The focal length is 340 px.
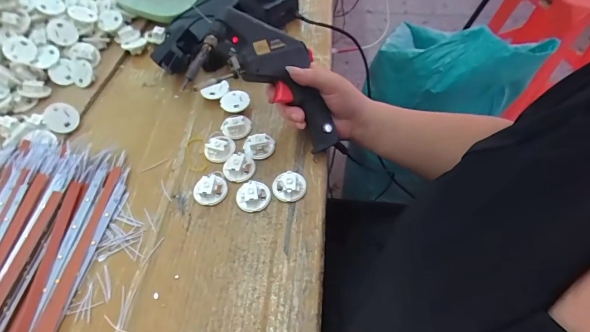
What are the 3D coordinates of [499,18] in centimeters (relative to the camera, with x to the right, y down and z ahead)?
(84.0, -60.6, 138.3)

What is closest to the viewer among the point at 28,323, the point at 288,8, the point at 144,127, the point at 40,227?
the point at 28,323

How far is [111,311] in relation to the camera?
13.01 inches

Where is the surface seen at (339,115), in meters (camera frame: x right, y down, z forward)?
(0.054, -0.061, 0.407)

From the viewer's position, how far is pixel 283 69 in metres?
0.37

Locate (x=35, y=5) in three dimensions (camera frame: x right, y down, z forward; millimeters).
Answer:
(-389, -240, 505)

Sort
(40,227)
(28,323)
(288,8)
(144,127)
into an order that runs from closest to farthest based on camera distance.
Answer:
(28,323) < (40,227) < (144,127) < (288,8)

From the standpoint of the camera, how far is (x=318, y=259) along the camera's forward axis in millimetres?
351

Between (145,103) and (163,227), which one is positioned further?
(145,103)

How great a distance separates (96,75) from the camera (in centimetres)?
51.2

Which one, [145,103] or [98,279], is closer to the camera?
[98,279]

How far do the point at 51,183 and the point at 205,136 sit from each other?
0.18 m

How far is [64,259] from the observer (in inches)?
13.86

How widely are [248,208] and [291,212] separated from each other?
4.8 centimetres

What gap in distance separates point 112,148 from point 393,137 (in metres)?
0.35

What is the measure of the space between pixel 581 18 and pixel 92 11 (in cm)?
141.4

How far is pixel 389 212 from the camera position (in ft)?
1.69

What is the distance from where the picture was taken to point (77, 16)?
51.5 cm

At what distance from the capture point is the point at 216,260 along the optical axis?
35.4 centimetres

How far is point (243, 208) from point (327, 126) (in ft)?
0.45

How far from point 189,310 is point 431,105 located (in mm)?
636

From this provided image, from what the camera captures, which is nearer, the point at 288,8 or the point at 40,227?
the point at 40,227

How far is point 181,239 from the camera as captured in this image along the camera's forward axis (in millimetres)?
369
